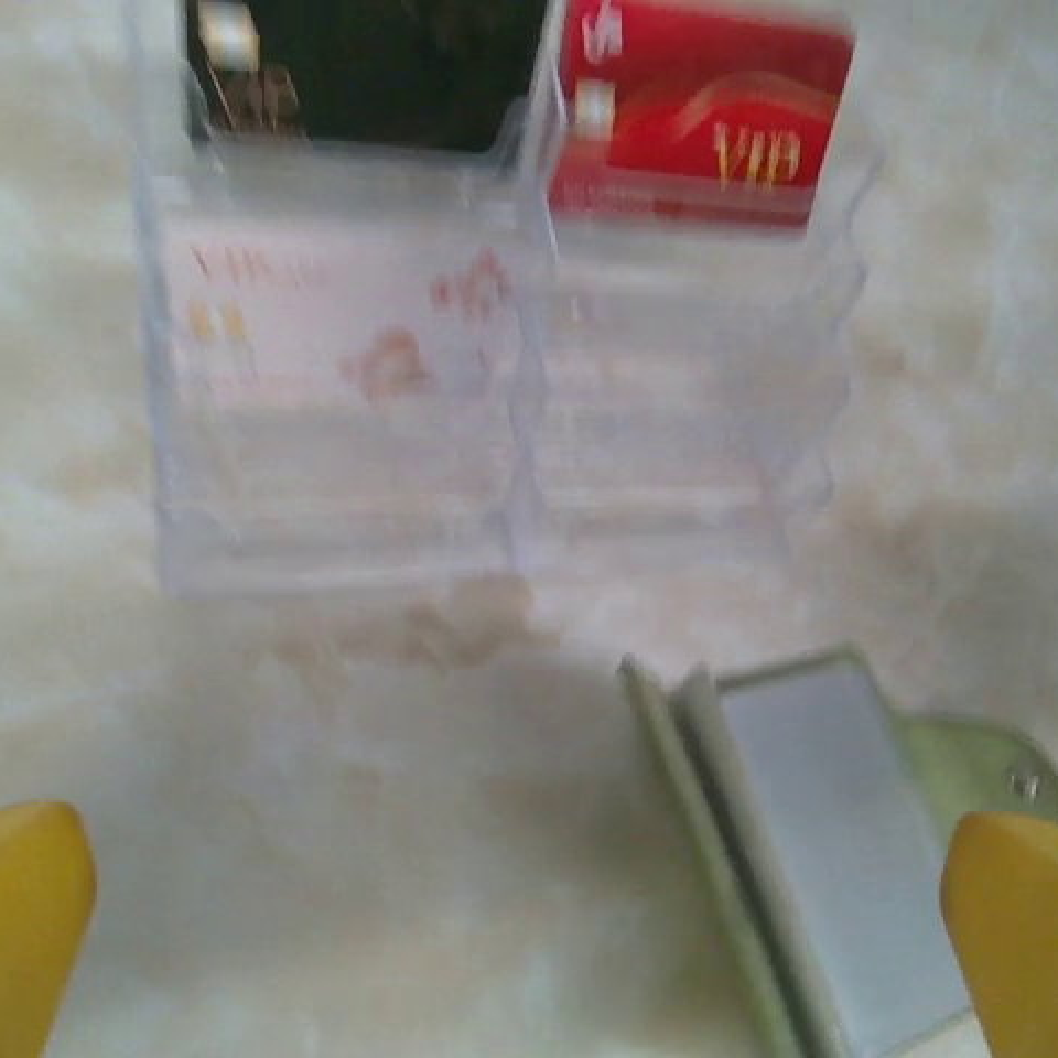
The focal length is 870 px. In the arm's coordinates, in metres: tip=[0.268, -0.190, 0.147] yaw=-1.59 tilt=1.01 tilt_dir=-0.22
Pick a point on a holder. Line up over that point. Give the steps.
Holder: at (823, 849)
Where the gripper would land: (341, 949)
Offset right in the image: about 0.123 m
Offset up in the image: about 0.027 m
Image right, in the arm's axes = (cos(yaw), sin(yaw)) = (cos(-1.59), sin(-1.59)) = (-0.019, -1.000)
Image up, in the arm's axes = (-sin(yaw), cos(yaw)) = (1.000, -0.019)
Move = offset right * image right + offset up * image up = 0.123 * (-0.019, -1.000) + 0.027 * (1.000, -0.019) = (0.025, -0.124) m
New position = tip + move = (0.268, -0.190) + (0.025, -0.124) = (0.293, -0.314) m
Distance to move = sqrt(0.025^2 + (-0.124)^2) = 0.126 m
Lined up to begin with (within 0.02 m)? 0.126 >= 0.02, so no
